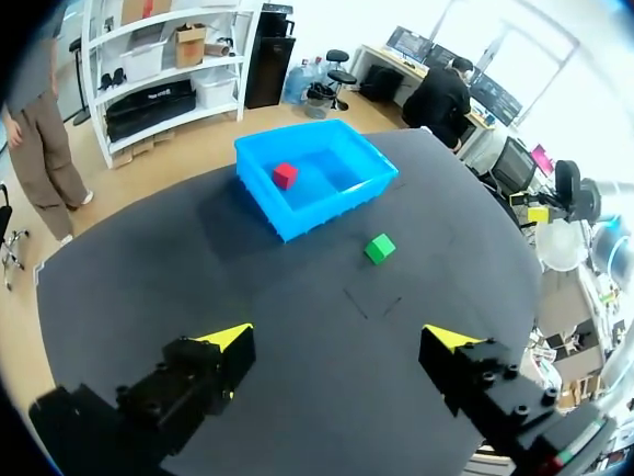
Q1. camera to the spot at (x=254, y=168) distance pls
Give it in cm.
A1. Approximately 29.1 cm.

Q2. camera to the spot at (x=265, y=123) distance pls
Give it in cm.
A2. Approximately 165.2 cm.

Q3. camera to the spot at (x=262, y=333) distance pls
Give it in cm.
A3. Approximately 25.1 cm.

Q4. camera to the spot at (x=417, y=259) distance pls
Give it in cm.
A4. Approximately 37.0 cm.

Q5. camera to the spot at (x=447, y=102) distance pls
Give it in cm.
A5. Approximately 138.1 cm.

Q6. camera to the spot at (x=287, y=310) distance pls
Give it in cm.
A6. Approximately 27.5 cm.

